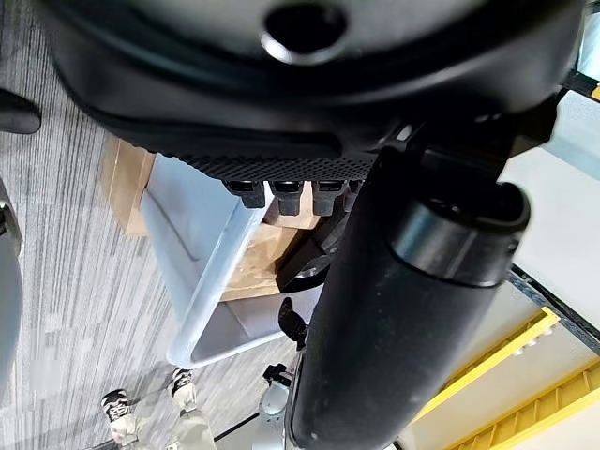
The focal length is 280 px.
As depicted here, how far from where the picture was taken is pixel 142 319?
1030 mm

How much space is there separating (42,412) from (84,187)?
102.1 centimetres

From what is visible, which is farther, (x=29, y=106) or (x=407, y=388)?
(x=29, y=106)

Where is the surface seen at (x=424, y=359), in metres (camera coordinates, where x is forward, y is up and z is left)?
(0.066, -0.029, -0.026)

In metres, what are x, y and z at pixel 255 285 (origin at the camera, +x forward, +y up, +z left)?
(0.524, -0.091, 0.108)

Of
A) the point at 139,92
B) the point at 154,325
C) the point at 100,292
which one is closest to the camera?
the point at 139,92

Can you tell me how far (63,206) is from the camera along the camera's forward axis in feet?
1.98

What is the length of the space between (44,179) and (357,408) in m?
0.73

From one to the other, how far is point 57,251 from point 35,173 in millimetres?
214

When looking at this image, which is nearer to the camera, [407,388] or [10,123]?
[407,388]

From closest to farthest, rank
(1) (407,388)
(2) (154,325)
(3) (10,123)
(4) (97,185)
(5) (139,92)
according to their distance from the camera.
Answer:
(5) (139,92)
(1) (407,388)
(3) (10,123)
(4) (97,185)
(2) (154,325)

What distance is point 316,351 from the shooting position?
3.16 inches

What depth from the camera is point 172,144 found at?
61 millimetres

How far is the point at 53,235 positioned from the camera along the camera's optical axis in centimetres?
63.4

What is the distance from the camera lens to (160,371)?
1371 millimetres

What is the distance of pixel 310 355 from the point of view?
0.08 metres

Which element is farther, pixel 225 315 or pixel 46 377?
pixel 46 377

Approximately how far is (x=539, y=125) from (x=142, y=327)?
4.177 feet

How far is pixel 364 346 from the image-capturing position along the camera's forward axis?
69mm

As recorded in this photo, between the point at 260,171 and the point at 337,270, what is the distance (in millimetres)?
40

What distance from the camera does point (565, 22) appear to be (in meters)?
0.04

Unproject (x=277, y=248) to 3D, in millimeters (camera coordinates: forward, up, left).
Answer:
(493, -22, 64)

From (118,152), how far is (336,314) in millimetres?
681
